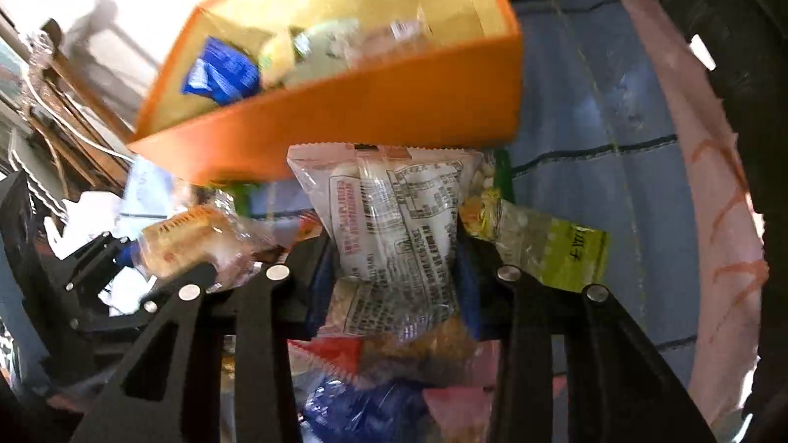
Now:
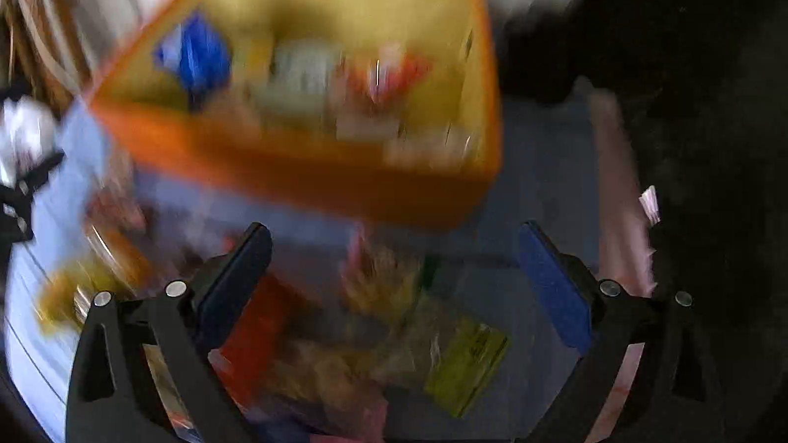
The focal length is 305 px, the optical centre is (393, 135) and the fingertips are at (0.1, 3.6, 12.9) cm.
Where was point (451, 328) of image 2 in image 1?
[542, 234]
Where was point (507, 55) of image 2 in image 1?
out of view
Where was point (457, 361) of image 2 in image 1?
[559, 269]
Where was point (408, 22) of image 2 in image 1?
out of view
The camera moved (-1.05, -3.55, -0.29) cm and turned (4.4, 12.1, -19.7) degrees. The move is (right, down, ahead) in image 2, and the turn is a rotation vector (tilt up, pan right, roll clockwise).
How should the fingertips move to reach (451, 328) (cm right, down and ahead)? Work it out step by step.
Match in image 1: (542, 234)
Lens distortion: too large to triangulate
Estimated depth ≈ 18.0 cm
Right of the camera ≈ 4.1 cm
Down from the camera ≈ 13.5 cm
From the fingertips = (right, down, depth) - fingertips = (4.1, 13.5, 18.0) - (0.1, 3.6, 12.9) = (4.0, 9.9, 5.1) cm
Between the fingers? no
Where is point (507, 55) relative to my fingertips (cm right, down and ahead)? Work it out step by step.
Match in image 1: out of view, so can't triangulate
Estimated depth ≈ 30.5 cm
Right of the camera ≈ 12.3 cm
Down from the camera ≈ -8.7 cm
From the fingertips = (right, down, depth) - fingertips = (12.3, -8.7, 30.5) - (0.1, 3.6, 12.9) = (12.2, -12.3, 17.6) cm
Between the fingers? no
